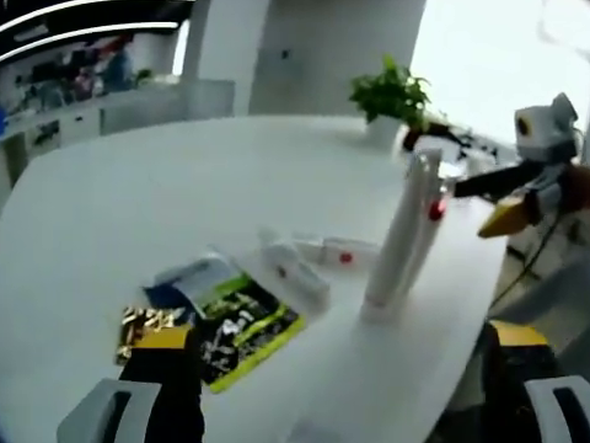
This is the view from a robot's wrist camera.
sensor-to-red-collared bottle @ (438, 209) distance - 218 mm.
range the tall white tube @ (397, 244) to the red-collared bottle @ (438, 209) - 62 mm.
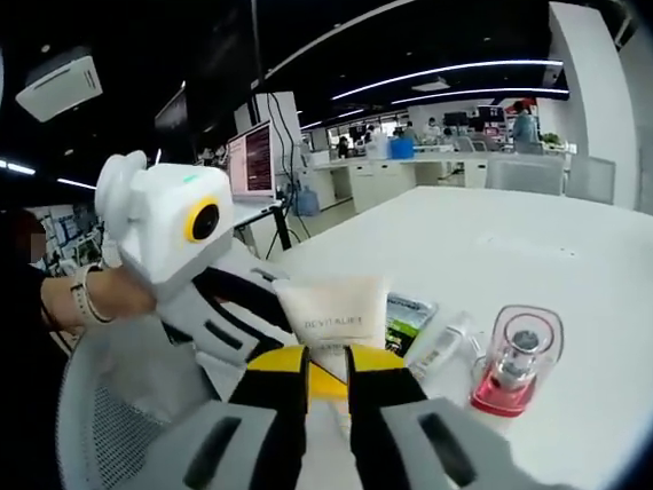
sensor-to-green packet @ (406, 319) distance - 327 mm.
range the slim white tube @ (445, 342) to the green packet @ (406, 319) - 88 mm.
